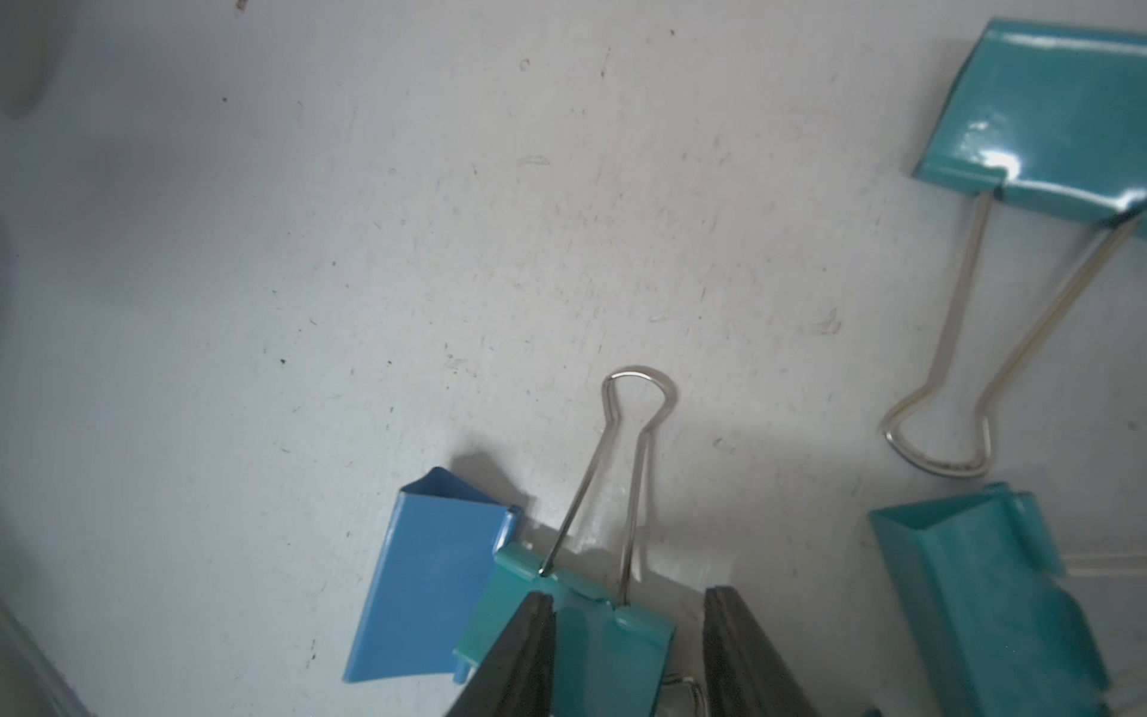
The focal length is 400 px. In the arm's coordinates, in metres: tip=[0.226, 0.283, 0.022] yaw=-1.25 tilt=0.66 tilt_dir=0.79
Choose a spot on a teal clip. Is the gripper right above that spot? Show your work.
Teal clip: pixel (608, 640)
Spot straight below the gripper: (611, 596)
Error right in the picture ~ -0.001 m
Error up in the picture ~ -0.008 m
Picture right, in the arm's axes = (cos(yaw), sin(yaw)) = (cos(-1.25), sin(-1.25)) = (0.315, -0.949)
Picture up, in the arm's axes = (-sin(yaw), cos(yaw)) = (0.949, 0.315)
Move = error right * picture right + error up * picture up = -0.001 * (0.315, -0.949) + (-0.008) * (0.949, 0.315) = (-0.008, -0.002) m
New position = tip + move = (0.226, 0.283) + (-0.008, -0.002) = (0.218, 0.281) m
Distance to move = sqrt((-0.008)**2 + (-0.002)**2) = 0.008 m
Lined up (within 0.02 m)? 0.008 < 0.02, so yes
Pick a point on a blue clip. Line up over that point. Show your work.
Blue clip: pixel (428, 582)
Spot straight below the gripper: (611, 596)
Error right in the picture ~ -0.046 m
Error up in the picture ~ 0.000 m
Picture right, in the arm's axes = (cos(yaw), sin(yaw)) = (cos(-1.25), sin(-1.25)) = (0.315, -0.949)
Picture up, in the arm's axes = (-sin(yaw), cos(yaw)) = (0.949, 0.315)
Move = error right * picture right + error up * picture up = -0.046 * (0.315, -0.949) + 0.000 * (0.949, 0.315) = (-0.014, 0.044) m
New position = tip + move = (0.226, 0.283) + (-0.014, 0.044) = (0.212, 0.327) m
Distance to move = sqrt((-0.014)**2 + 0.044**2) = 0.046 m
Lined up before the move (within 0.02 m)? 0.046 >= 0.02, so no
